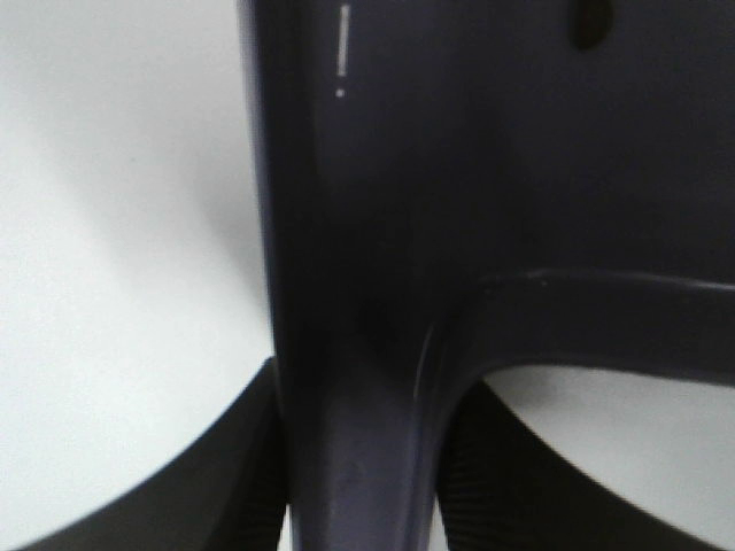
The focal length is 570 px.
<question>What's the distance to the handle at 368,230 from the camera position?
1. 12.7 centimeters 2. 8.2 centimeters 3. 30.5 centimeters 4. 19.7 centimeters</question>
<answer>1</answer>
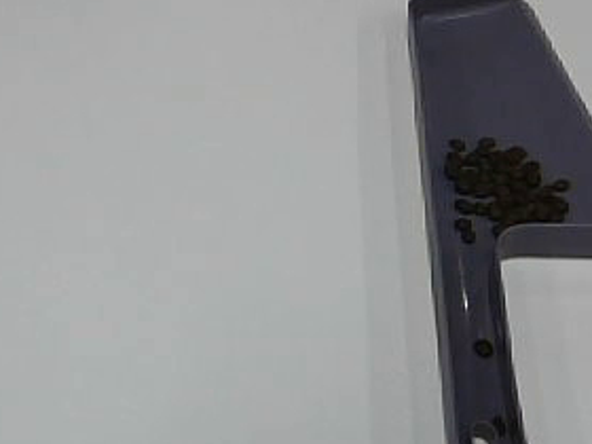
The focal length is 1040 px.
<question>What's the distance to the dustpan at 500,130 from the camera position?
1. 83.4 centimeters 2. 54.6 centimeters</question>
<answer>2</answer>
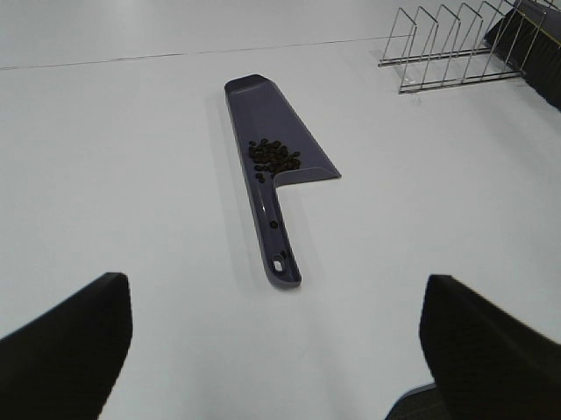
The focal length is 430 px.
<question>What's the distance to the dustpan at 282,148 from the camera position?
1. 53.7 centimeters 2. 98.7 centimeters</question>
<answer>1</answer>
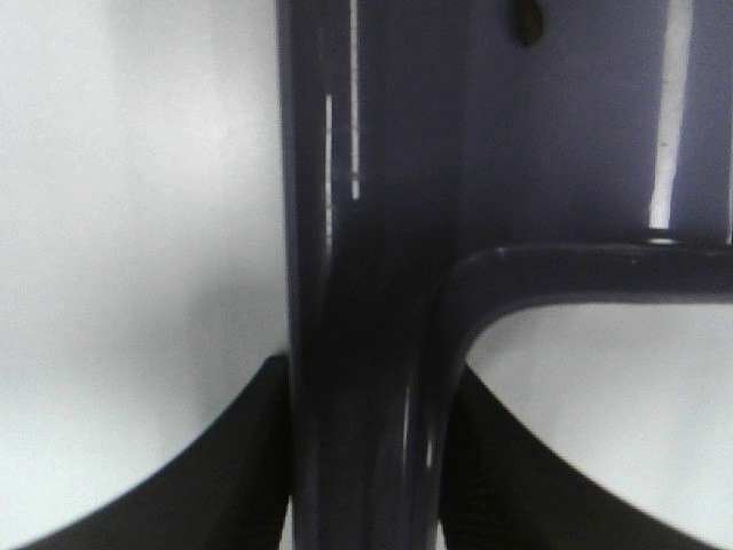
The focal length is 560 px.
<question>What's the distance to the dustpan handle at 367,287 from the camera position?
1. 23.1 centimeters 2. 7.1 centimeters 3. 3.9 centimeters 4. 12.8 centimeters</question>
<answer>4</answer>
